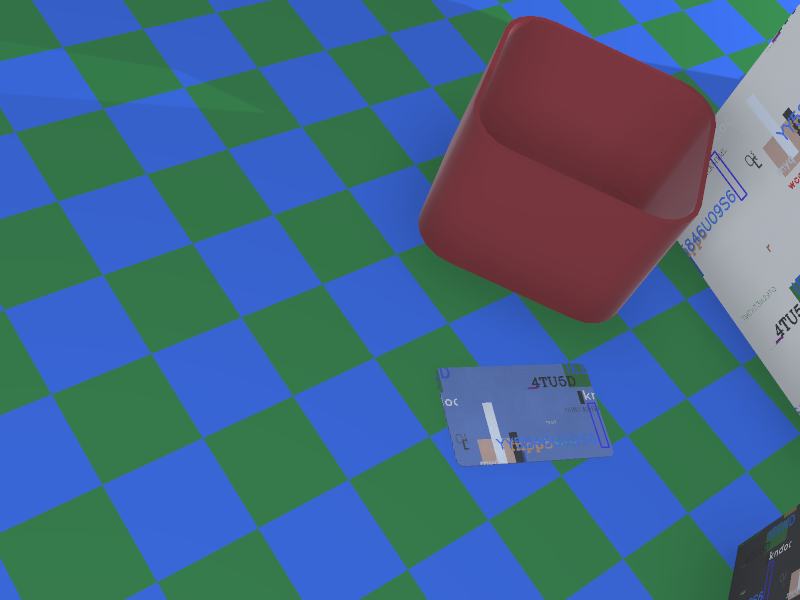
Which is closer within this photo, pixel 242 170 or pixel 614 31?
pixel 242 170

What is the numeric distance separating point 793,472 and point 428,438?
0.20 m

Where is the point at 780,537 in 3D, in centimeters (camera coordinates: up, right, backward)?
(-10.9, 17.4, -47.9)

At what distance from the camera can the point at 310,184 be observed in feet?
1.87

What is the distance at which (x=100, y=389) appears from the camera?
0.47 meters

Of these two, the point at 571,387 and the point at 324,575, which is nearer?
the point at 324,575

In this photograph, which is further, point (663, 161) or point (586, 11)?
point (586, 11)

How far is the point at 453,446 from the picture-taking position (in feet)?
1.65

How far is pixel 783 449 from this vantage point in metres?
0.56

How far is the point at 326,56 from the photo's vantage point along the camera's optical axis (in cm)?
63.1

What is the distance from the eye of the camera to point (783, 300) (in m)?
0.57

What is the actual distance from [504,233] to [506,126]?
0.11 m

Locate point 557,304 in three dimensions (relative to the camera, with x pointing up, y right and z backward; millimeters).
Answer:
(-2, 85, -566)

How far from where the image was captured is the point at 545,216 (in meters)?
0.52

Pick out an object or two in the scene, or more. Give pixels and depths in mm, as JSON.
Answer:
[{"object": "bin", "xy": [586, 139], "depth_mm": 616}]

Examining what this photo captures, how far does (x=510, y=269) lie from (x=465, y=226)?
36 mm

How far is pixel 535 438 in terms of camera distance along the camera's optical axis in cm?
51.9

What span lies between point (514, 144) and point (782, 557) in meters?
0.28
